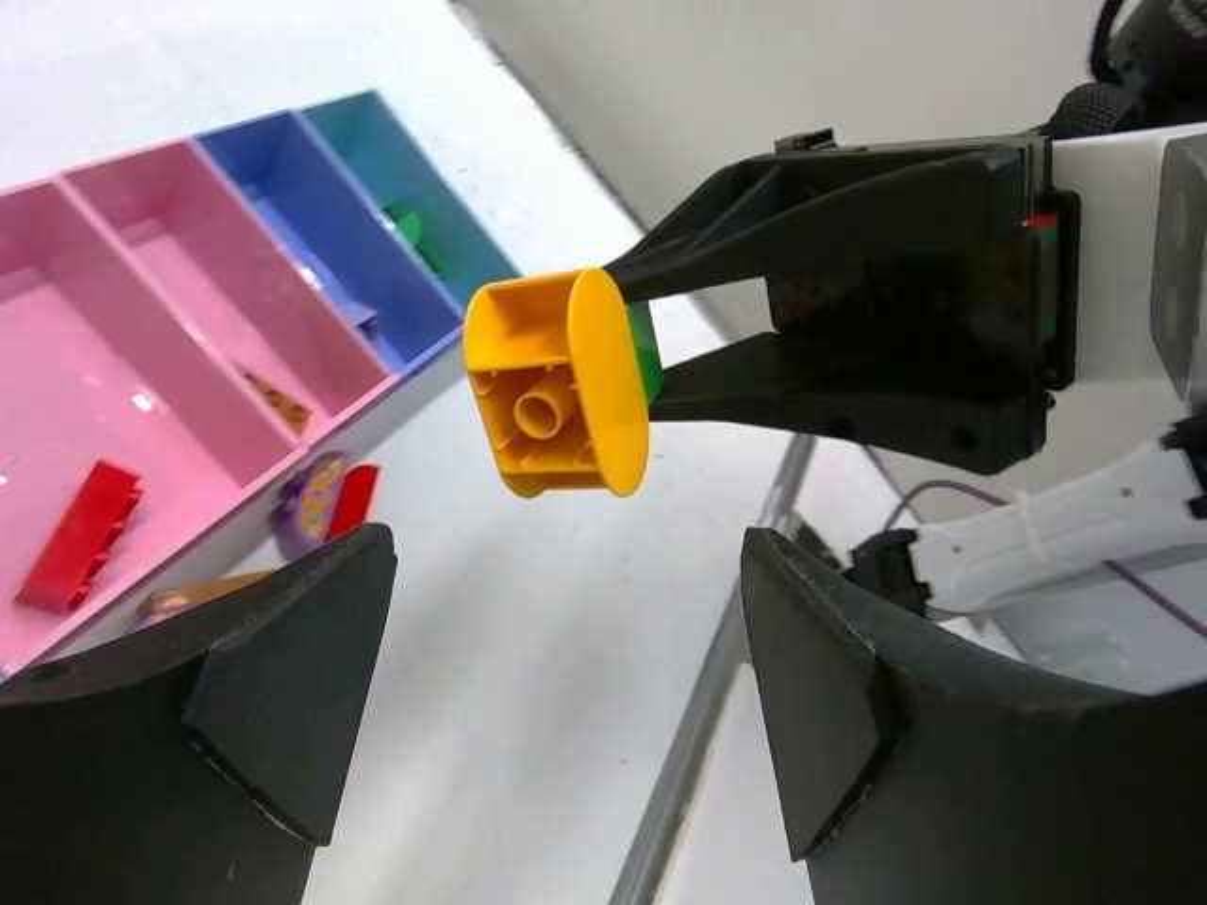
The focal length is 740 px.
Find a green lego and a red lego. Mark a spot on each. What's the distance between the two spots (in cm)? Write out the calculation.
Green lego: pixel (402, 229), depth: about 49.3 cm
Red lego: pixel (80, 532), depth: about 32.1 cm
Difference across the image: about 21.0 cm
Depth difference = 49.3 - 32.1 = 17.2 cm
Total distance = sqrt(difference across the image^2 + depth difference^2) = sqrt(21.0^2 + 17.2^2) = 27.1 cm
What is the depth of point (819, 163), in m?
0.206
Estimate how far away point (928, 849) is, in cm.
6.8
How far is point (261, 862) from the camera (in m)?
0.095
